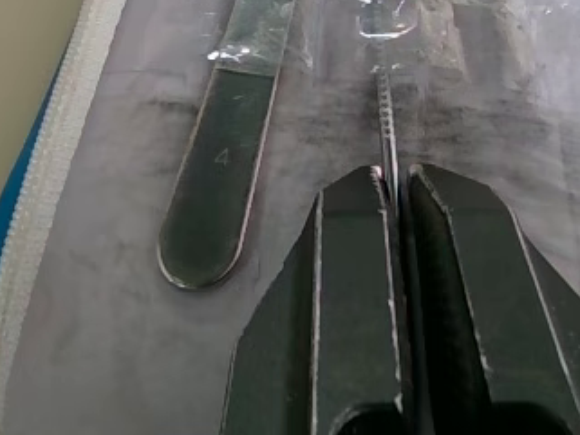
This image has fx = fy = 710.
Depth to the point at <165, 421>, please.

8.8cm

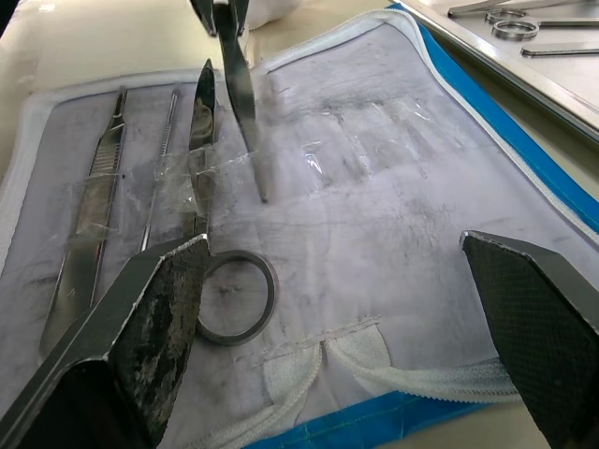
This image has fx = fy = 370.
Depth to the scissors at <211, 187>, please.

12.0cm

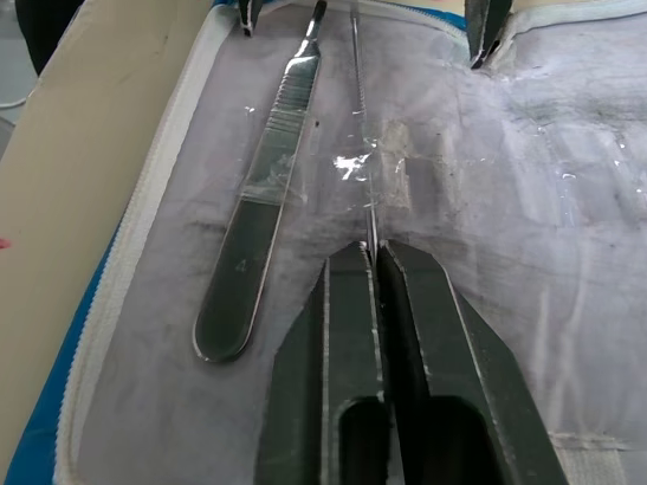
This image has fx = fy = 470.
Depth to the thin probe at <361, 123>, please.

12.5cm

